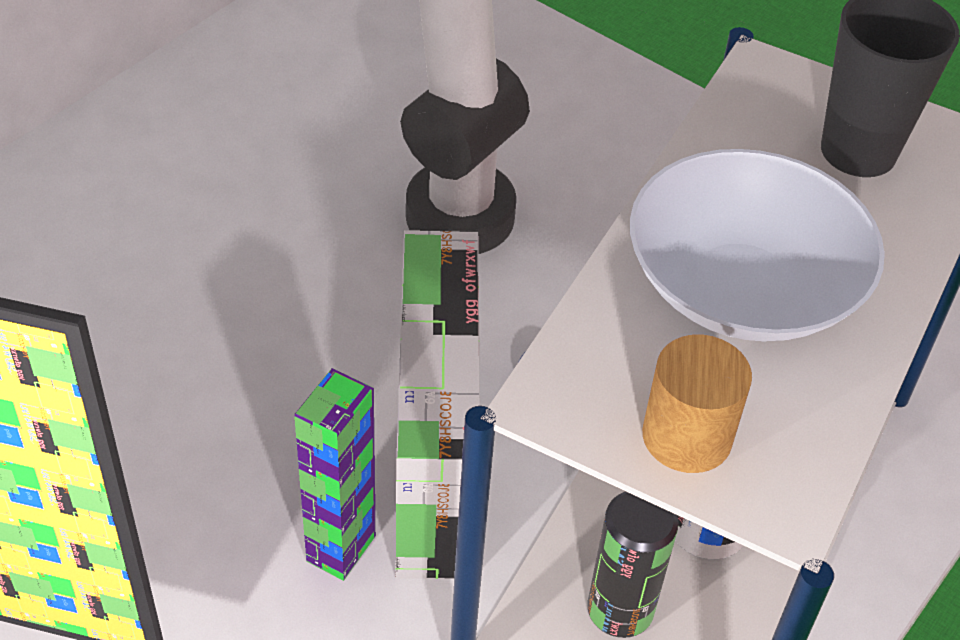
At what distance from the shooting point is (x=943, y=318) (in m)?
1.213

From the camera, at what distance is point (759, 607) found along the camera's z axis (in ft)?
3.801

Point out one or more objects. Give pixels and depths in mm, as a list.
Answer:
- bowl (756,244): 974 mm
- can (630,565): 1051 mm

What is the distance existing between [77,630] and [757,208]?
1.794 feet

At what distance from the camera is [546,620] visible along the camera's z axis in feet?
3.747

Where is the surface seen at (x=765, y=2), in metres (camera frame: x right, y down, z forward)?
(0.586, -0.651, 2.996)

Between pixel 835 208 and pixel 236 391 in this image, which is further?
pixel 236 391

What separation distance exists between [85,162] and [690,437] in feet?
2.761

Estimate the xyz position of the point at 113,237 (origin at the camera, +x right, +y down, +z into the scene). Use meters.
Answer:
(-0.350, -0.079, 1.393)

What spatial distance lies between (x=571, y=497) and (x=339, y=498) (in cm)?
23.2

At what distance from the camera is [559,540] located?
3.905ft

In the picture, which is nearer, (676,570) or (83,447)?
(83,447)

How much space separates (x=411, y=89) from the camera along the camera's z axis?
155.3 centimetres

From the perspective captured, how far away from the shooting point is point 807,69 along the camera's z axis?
110.3 cm

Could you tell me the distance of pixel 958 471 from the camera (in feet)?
4.137

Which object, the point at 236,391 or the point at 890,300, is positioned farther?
the point at 236,391

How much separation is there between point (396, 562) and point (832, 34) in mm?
2095

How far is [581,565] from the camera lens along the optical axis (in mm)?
1176
